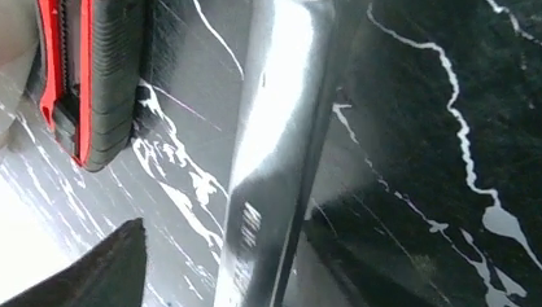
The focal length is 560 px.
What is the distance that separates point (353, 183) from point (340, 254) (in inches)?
0.67

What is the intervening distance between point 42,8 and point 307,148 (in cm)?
9.1

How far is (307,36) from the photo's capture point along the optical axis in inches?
3.42

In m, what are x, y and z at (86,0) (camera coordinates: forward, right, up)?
(0.124, -0.042, 0.034)

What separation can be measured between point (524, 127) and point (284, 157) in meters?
0.04

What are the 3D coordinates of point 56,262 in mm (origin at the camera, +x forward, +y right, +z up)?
(753, -296, -150)

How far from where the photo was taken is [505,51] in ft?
0.25

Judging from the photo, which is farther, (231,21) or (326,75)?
(231,21)

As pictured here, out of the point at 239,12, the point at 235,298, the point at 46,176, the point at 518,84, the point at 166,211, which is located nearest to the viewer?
the point at 518,84

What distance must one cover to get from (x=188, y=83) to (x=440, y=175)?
75mm

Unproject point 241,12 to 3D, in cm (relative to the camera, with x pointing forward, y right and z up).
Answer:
(11.4, -0.6, 2.9)

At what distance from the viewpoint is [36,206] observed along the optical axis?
59.7 cm

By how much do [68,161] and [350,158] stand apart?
253 millimetres

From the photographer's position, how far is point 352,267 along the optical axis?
0.11 metres

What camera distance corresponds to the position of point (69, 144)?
208 mm

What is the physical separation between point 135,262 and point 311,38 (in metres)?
0.07

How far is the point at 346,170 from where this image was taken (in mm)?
122

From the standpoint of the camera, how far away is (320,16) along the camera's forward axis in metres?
0.08

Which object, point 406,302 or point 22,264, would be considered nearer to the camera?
point 406,302

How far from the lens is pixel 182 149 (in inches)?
7.20

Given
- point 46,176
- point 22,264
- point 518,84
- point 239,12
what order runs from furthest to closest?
point 22,264, point 46,176, point 239,12, point 518,84

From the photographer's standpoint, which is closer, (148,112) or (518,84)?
(518,84)

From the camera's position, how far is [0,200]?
0.72 m
